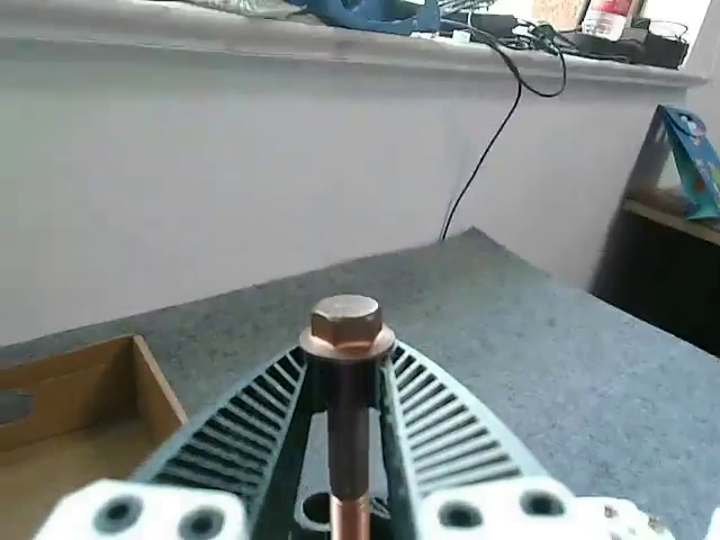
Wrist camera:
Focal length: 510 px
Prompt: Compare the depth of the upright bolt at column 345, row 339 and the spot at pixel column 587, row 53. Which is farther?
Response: The spot at pixel column 587, row 53

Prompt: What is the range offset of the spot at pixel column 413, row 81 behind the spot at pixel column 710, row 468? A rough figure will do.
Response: Approximately 0.13 metres

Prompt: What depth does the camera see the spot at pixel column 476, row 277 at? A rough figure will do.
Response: Approximately 0.66 metres

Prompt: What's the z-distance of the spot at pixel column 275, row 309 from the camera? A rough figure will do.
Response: Approximately 0.51 metres

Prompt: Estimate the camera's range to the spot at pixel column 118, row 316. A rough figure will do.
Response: Approximately 0.45 metres

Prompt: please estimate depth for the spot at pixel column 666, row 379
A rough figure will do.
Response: Approximately 0.53 metres

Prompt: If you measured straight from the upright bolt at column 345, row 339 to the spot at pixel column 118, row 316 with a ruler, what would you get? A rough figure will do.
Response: Approximately 0.40 metres

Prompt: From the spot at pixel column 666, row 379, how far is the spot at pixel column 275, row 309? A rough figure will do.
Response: Approximately 0.41 metres

